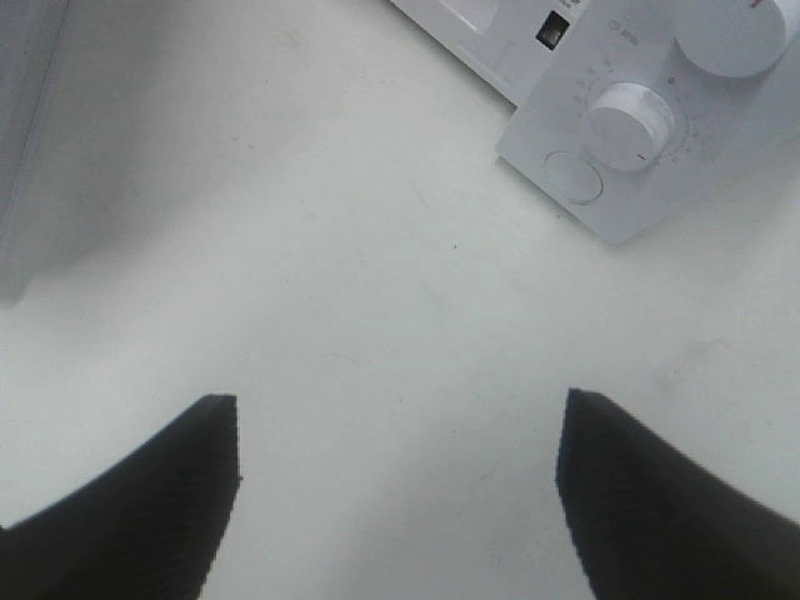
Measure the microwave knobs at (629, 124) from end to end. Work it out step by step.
Real size: about 3.9 cm
Edges: (599, 161), (655, 93)
Size in the image = sqrt((655 - 599)^2 + (161 - 93)^2) = 88 px
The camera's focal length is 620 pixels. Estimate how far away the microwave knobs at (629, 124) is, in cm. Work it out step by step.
Distance from the camera = focal length * real size / size in the image = 620 * 3.9 / 88 = 27.5 cm
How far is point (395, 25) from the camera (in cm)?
41.7
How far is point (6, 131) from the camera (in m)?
0.35
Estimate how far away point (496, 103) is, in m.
0.41
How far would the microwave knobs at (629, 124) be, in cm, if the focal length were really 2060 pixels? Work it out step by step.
Distance from the camera = focal length * real size / size in the image = 2060 * 3.9 / 88 = 91.3 cm
